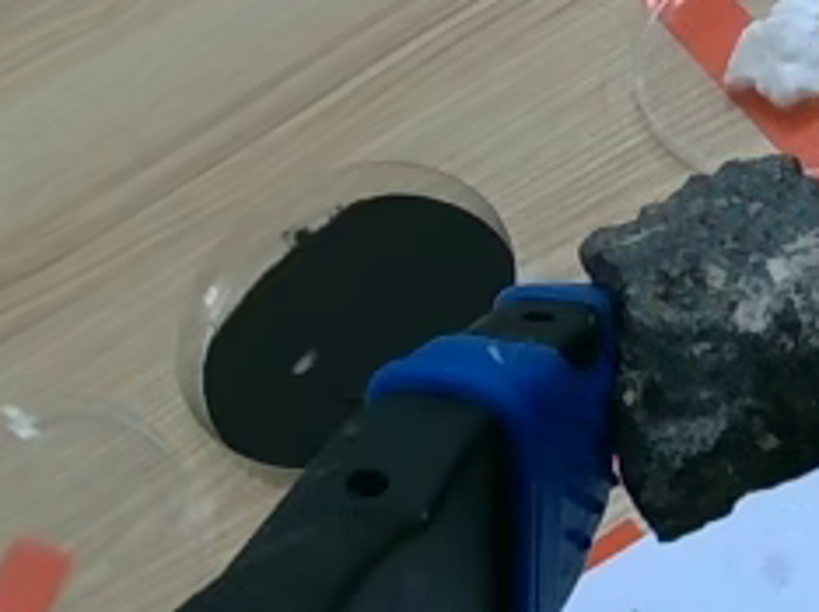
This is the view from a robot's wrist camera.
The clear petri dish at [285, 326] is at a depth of 343 millimeters.
